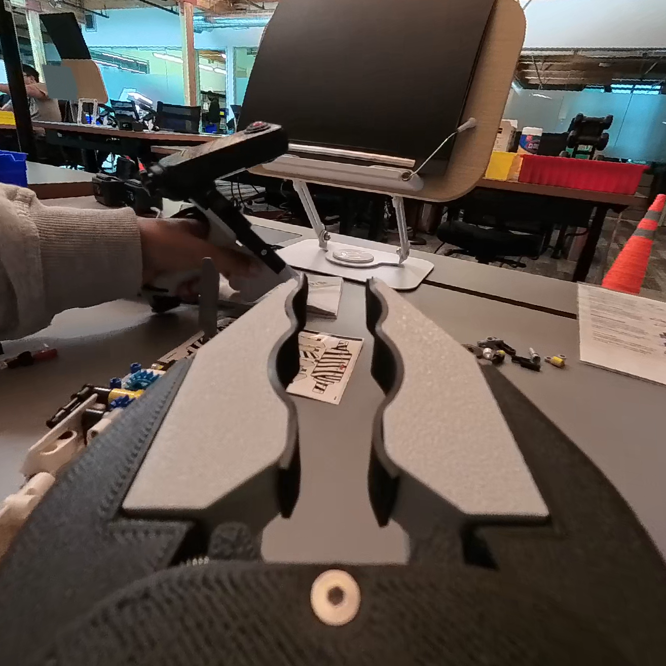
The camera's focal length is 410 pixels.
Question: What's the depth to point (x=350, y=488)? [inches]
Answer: 8.9

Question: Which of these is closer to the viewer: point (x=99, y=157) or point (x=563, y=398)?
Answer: point (x=563, y=398)

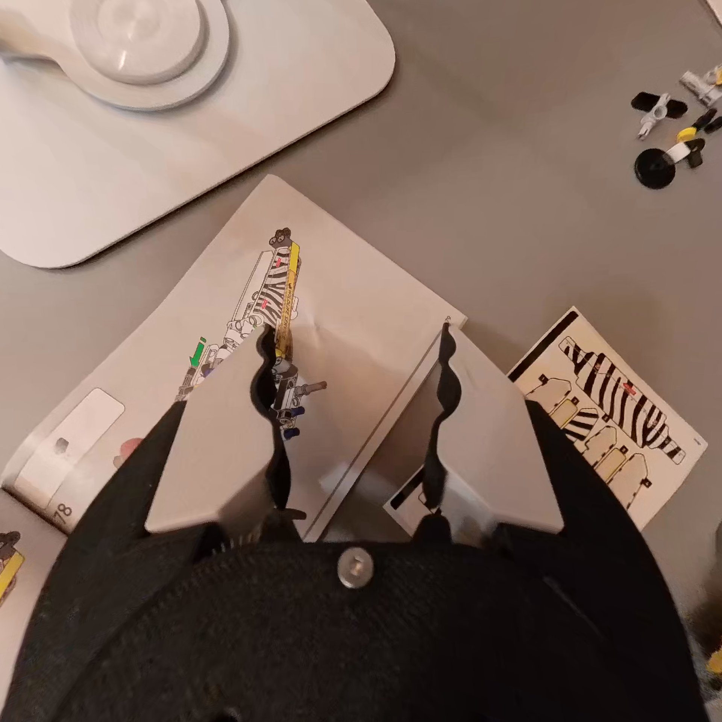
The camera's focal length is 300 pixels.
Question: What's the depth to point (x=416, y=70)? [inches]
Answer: 6.7

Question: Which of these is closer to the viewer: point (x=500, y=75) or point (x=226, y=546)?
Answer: point (x=226, y=546)

